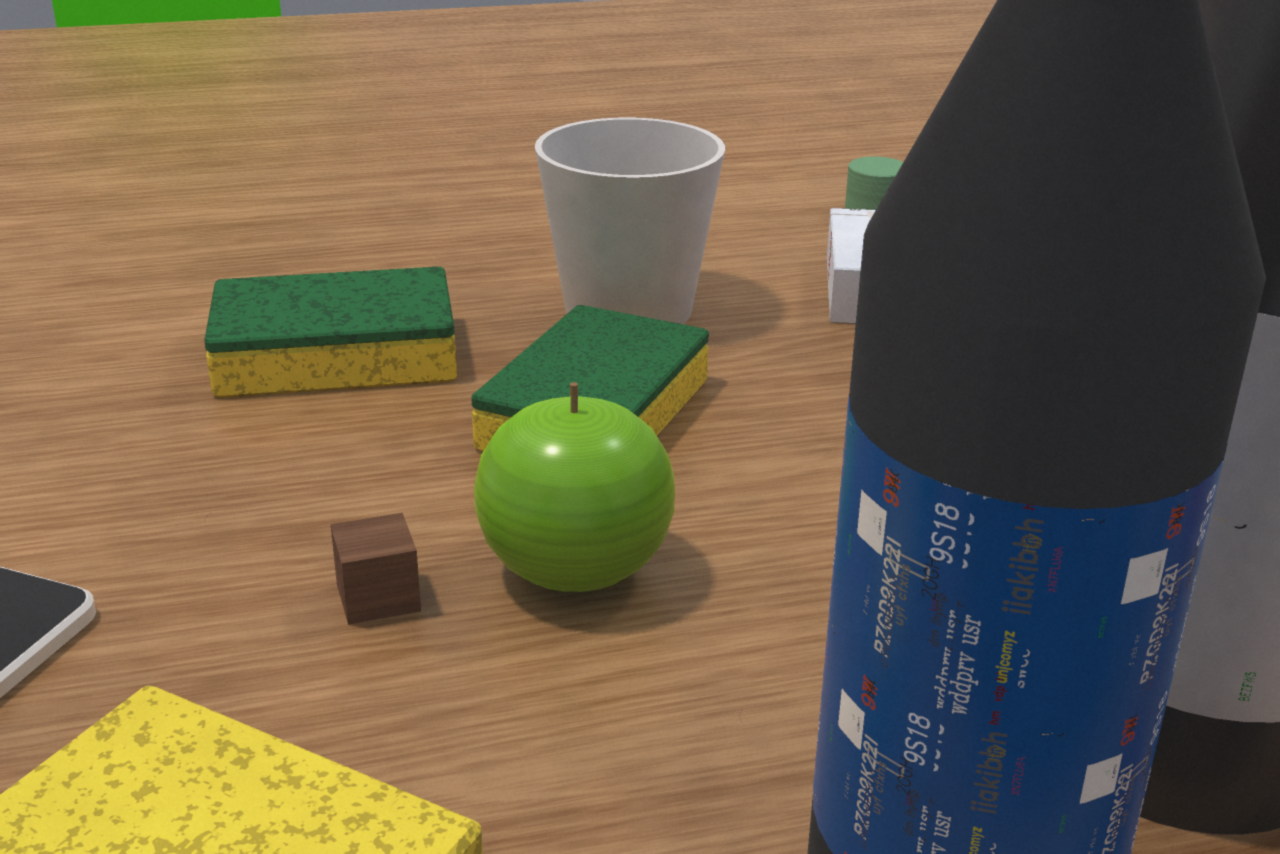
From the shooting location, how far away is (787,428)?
608mm

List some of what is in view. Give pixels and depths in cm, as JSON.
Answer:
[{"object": "cup", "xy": [630, 218], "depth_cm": 64.6}, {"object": "sponge", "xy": [601, 367], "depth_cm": 59.9}]

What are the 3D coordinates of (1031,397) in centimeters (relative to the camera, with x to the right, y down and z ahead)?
(7.0, -0.5, 26.2)

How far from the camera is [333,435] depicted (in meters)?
0.599

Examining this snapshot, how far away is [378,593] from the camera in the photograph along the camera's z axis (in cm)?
48.4

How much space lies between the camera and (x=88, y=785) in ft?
1.180

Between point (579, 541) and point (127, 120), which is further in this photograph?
point (127, 120)

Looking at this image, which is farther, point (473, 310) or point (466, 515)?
point (473, 310)

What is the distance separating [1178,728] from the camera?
394mm

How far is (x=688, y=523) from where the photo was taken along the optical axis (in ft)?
1.783

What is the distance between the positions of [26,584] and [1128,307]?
38.1 centimetres

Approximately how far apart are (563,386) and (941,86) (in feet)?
1.921

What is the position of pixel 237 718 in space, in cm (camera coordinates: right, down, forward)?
(-12.2, 8.8, 44.4)

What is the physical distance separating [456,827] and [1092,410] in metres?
0.181

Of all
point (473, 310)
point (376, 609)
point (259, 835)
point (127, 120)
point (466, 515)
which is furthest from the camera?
point (127, 120)

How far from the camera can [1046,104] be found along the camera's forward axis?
0.831 feet

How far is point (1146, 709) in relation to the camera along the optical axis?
305 millimetres

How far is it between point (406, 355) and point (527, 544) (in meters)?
0.182
